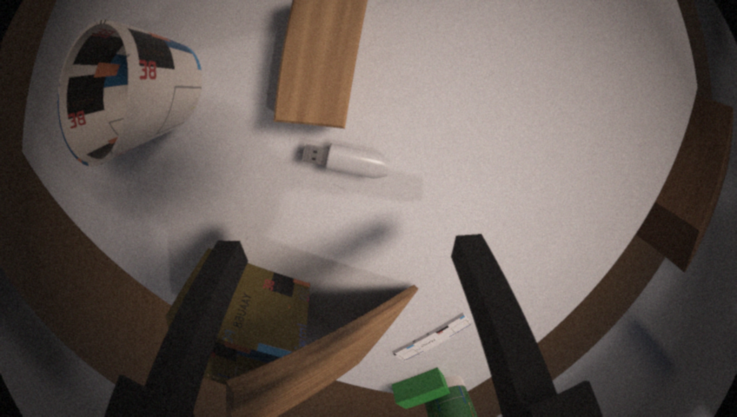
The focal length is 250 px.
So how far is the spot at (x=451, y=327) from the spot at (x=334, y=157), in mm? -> 178 millimetres
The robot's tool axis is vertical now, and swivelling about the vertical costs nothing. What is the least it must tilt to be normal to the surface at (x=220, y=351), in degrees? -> 0°
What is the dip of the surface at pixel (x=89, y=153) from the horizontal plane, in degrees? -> 88°
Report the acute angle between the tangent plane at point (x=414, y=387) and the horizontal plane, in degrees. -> 90°
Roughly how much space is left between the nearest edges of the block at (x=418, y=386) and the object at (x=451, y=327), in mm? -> 50 millimetres
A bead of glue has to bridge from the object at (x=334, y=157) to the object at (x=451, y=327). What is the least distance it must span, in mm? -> 146 millimetres
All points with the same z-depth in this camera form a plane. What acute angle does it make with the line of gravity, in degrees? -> 64°
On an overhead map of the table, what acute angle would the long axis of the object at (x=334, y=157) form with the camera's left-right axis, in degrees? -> 14°
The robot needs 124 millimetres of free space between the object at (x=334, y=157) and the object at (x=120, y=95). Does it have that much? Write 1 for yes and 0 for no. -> 0
